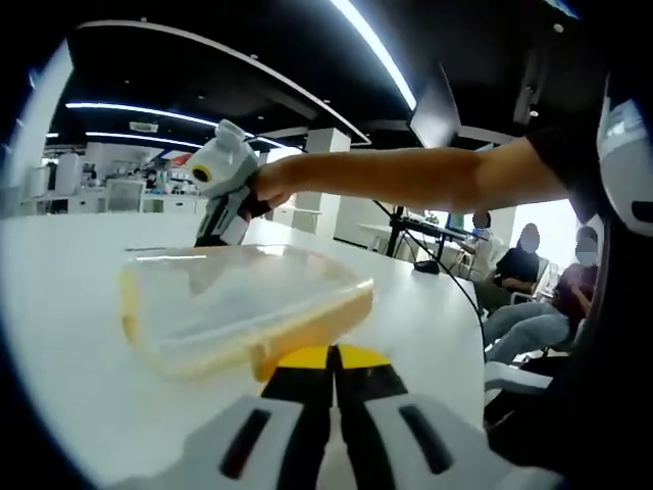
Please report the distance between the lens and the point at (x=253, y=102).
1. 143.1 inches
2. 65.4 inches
1. 143.1 inches
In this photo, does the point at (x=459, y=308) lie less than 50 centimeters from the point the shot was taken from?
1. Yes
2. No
1. Yes
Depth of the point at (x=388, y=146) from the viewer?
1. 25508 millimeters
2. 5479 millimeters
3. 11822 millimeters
2. 5479 millimeters
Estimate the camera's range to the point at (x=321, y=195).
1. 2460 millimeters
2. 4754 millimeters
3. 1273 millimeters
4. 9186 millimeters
2. 4754 millimeters
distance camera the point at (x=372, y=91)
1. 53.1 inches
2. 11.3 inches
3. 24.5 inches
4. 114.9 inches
4. 114.9 inches
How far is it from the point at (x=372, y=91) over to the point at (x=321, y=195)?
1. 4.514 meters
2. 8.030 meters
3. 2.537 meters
3. 2.537 meters
